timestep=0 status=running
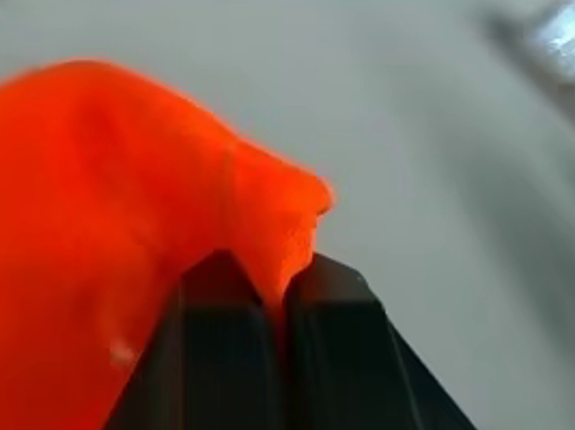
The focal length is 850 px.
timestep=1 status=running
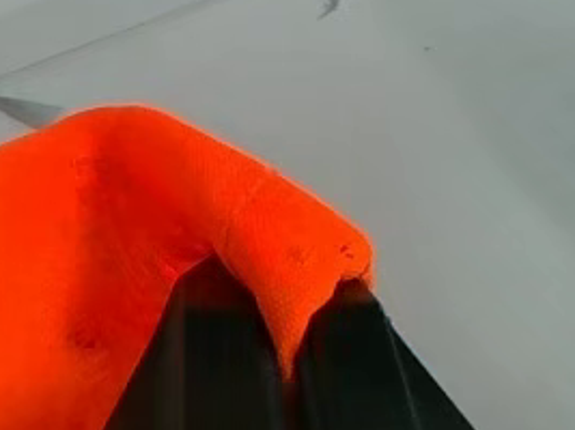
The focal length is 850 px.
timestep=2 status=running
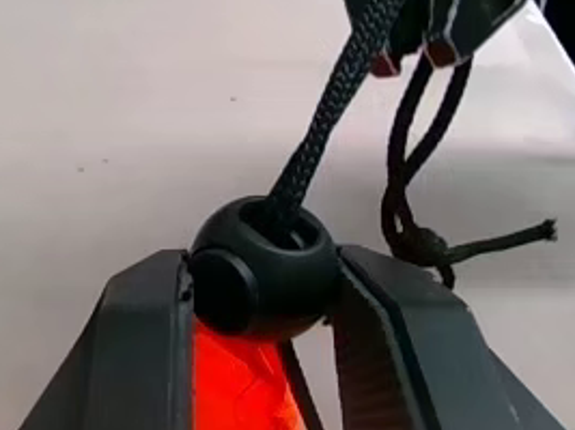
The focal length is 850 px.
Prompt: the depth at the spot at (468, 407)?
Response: 7.2 centimetres, roughly.

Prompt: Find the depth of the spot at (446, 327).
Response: Maybe 8.1 centimetres.

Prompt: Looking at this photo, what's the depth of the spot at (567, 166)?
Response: That's 37.5 centimetres.

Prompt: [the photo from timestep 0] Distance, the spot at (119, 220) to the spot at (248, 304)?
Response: ~4.5 centimetres

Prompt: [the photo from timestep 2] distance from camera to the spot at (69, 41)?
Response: 44.6 centimetres, roughly.

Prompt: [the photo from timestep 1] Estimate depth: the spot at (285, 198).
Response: Its depth is about 8.6 centimetres.

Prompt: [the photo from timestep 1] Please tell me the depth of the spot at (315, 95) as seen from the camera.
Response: That's 27.0 centimetres.

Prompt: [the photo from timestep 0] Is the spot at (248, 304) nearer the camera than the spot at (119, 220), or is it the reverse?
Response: The spot at (248, 304), it seems.

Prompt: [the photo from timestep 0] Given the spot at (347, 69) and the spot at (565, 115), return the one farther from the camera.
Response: The spot at (565, 115) is farther.

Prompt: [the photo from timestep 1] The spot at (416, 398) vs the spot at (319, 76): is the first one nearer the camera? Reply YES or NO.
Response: YES

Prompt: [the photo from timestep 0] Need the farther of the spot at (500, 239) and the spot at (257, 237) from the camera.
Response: That would be the spot at (500, 239).

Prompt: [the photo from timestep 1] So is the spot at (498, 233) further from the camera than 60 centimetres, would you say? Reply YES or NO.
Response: NO

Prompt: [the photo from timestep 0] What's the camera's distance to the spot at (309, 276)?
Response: I'd estimate 8.1 centimetres.

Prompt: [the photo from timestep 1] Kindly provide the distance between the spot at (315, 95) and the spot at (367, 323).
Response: It's about 20.1 centimetres.

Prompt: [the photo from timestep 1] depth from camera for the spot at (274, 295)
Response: Depth: 7.4 centimetres.

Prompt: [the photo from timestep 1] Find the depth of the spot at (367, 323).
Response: The camera is 7.4 centimetres from the spot at (367, 323).

